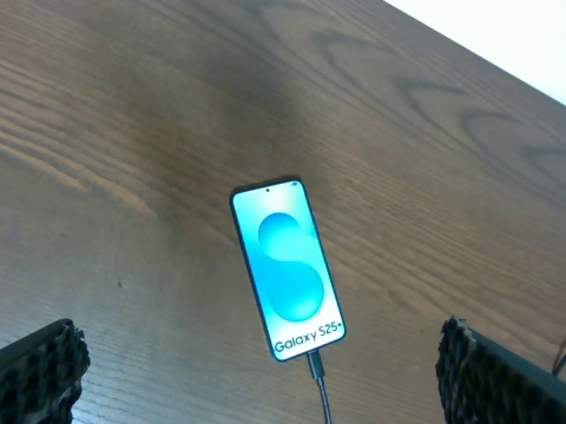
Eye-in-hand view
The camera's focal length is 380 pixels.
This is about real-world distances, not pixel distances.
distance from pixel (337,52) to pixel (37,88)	12.0 in.
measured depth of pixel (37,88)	12.4 in.
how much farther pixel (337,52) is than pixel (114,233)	4.6 in.
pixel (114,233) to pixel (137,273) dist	1.5 in.
